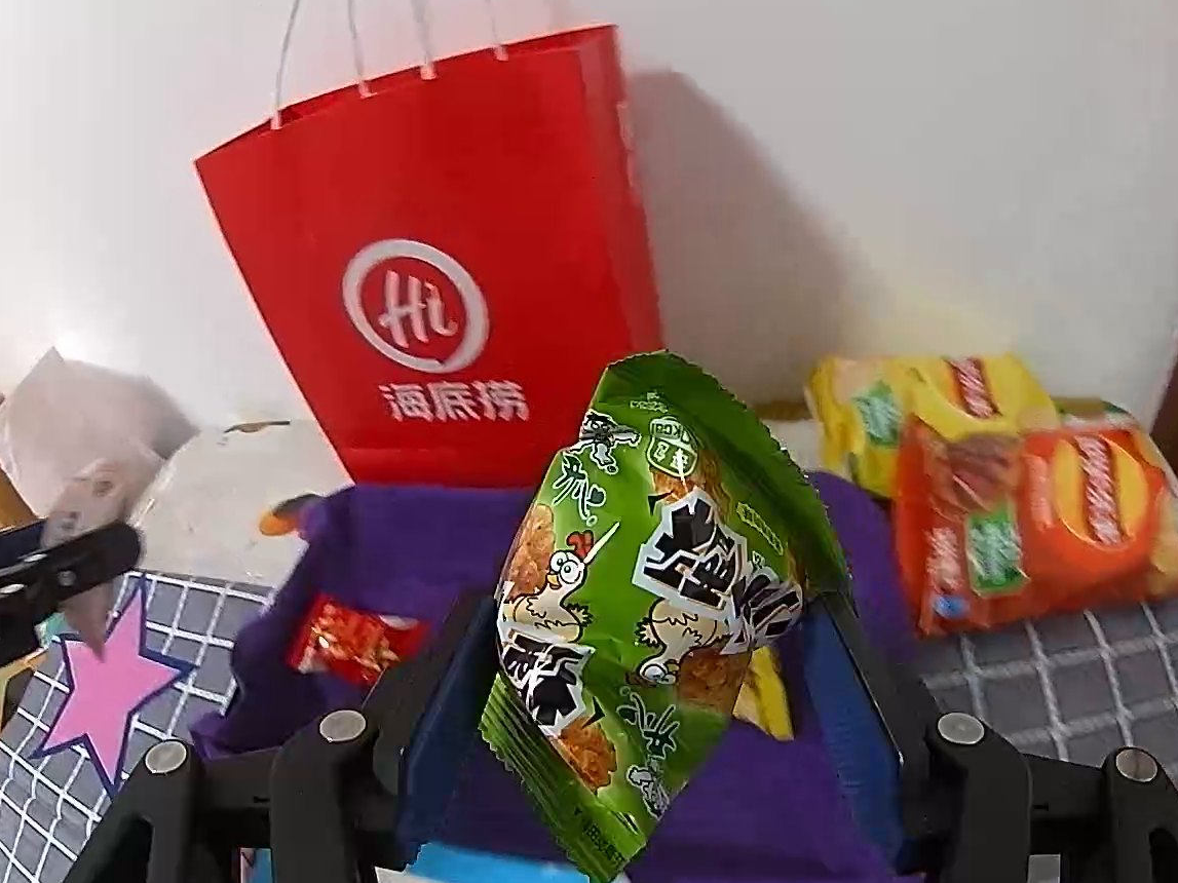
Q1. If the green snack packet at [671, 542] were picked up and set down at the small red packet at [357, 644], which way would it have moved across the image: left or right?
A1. left

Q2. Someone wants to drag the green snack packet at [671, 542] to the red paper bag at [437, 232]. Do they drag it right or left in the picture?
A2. left

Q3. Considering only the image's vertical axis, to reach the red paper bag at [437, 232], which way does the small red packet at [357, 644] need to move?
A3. up

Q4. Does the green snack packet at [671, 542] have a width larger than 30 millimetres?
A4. yes

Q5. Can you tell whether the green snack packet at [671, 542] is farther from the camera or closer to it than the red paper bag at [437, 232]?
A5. closer

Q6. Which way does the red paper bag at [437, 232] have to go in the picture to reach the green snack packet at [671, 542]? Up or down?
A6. down

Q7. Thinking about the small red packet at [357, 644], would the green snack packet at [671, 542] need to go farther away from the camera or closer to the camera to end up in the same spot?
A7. farther

